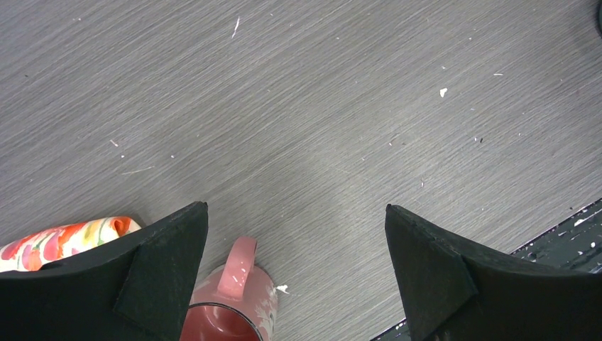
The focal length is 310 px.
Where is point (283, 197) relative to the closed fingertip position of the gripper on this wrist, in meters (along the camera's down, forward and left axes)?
(0.009, 0.185, 0.016)

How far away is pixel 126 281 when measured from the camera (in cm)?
8.0

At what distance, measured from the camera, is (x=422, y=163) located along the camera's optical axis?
334mm

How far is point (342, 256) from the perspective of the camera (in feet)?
1.094

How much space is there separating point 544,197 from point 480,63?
163mm

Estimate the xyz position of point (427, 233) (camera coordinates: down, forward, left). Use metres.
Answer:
(0.020, 0.103, -0.043)

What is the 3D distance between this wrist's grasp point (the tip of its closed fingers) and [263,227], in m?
0.193

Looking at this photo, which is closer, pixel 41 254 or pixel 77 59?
pixel 41 254

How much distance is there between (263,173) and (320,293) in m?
0.144

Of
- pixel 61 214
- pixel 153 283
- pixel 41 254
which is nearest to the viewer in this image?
pixel 153 283

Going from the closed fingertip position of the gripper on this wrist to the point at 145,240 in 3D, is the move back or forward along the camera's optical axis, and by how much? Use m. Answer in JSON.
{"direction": "back", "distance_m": 0.055}

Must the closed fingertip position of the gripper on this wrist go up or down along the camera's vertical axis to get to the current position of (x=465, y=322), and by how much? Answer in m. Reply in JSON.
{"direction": "down", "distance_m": 0.021}

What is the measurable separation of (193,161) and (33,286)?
0.294 meters

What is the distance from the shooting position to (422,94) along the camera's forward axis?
0.336 metres

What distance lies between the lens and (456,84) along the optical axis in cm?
33.6

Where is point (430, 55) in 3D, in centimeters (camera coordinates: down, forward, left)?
(-12.9, 33.6, -14.3)

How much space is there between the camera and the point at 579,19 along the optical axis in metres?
0.337

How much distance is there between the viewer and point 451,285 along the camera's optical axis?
0.085m

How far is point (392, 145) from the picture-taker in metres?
0.335

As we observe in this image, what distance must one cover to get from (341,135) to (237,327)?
23.5cm

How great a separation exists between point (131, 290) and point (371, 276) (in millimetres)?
291

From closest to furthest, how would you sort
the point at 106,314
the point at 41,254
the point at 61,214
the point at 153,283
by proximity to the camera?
the point at 106,314 → the point at 153,283 → the point at 41,254 → the point at 61,214

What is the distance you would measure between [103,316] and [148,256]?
2.2 cm

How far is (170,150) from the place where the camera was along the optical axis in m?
0.336

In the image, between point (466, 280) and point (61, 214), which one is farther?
point (61, 214)

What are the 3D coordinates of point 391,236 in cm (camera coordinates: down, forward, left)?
(2.9, 14.0, -4.1)
